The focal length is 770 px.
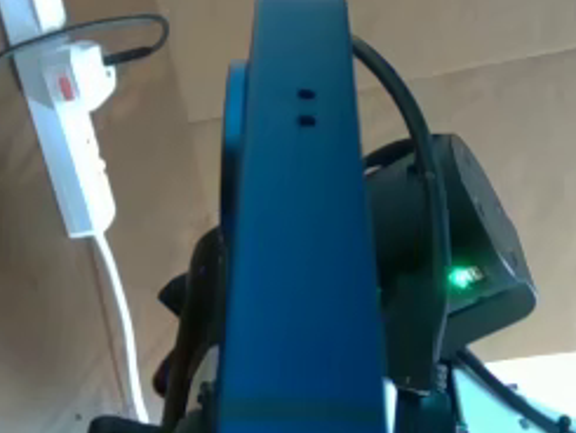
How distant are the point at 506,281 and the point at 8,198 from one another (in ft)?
1.226

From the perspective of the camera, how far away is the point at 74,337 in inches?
23.16

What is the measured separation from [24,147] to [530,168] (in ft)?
2.105

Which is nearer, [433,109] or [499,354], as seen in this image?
[433,109]

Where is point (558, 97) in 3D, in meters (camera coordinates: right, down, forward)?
(0.328, -0.145, 0.929)

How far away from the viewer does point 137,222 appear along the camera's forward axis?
2.495 feet

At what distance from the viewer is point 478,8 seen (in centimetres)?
90.7

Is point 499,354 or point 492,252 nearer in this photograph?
point 492,252

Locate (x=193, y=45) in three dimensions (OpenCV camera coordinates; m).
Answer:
(-0.122, -0.220, 0.975)

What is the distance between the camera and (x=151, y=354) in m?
0.739

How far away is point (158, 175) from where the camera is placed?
0.854 metres

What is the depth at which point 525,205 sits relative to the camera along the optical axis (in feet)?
3.215

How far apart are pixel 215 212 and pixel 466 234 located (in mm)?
811

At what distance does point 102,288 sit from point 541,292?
2.003 feet

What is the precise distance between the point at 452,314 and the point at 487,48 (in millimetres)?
714

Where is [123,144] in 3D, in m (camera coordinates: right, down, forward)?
(-0.164, -0.072, 0.757)

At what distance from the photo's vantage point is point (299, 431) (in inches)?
2.82

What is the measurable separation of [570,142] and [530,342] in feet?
0.914

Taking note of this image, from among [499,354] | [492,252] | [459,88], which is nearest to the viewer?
[492,252]

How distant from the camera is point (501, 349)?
1.049 meters

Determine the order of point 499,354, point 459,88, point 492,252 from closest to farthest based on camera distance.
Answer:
1. point 492,252
2. point 459,88
3. point 499,354

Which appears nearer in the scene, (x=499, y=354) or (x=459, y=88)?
(x=459, y=88)

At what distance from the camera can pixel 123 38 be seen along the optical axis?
0.817 metres
